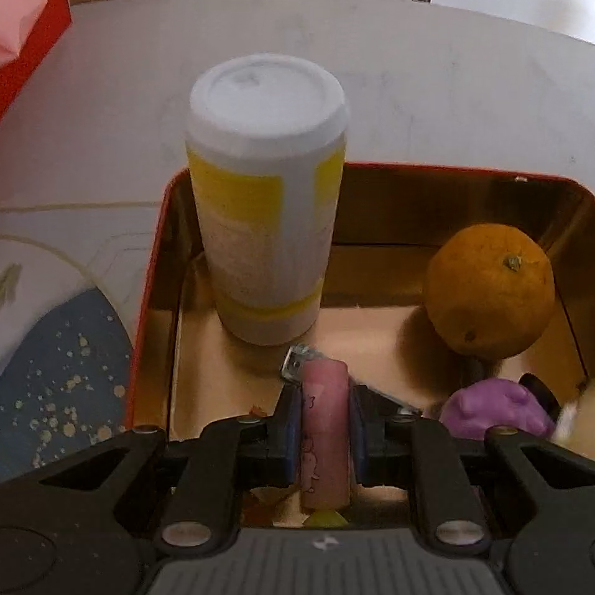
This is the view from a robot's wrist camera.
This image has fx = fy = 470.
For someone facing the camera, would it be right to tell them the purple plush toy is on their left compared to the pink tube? yes
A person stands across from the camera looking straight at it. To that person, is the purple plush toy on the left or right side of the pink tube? left
